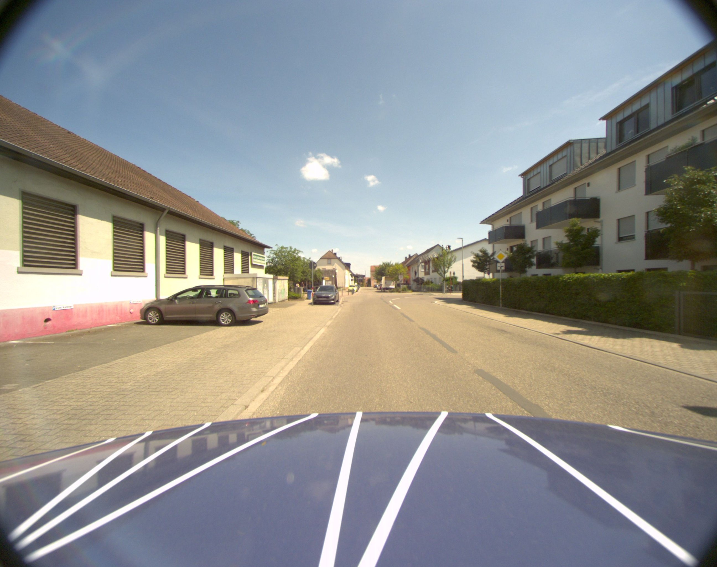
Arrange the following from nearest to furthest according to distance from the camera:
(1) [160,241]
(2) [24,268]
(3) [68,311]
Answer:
(2) [24,268], (3) [68,311], (1) [160,241]

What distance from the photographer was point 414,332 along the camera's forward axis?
8.19 metres

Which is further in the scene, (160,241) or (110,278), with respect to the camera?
(160,241)

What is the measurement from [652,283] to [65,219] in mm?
17988

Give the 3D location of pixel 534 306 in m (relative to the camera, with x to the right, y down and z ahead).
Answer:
(8.95, 1.03, 12.92)

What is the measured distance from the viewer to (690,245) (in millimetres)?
7251

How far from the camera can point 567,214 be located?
1481 centimetres

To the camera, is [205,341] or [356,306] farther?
[356,306]

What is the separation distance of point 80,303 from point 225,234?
8.90 m

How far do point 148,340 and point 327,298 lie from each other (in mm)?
12044

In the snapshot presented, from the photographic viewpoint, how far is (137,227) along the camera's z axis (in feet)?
33.9

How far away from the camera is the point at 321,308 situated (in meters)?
16.9

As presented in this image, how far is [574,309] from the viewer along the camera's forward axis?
10433 mm

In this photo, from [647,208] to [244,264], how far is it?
78.5ft

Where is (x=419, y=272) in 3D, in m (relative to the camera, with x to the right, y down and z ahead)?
(14.69, -3.51, 62.19)

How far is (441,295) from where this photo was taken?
30621mm

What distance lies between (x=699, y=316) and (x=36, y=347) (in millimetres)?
17664

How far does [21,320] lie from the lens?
6.70 meters

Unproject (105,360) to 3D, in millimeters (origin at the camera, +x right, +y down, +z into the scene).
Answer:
(-5629, 1624, 5564)

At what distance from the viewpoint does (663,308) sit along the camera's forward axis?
746cm

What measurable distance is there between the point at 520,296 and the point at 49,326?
19.1 m

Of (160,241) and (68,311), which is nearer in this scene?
(68,311)

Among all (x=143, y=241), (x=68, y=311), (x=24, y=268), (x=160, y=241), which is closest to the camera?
(x=24, y=268)
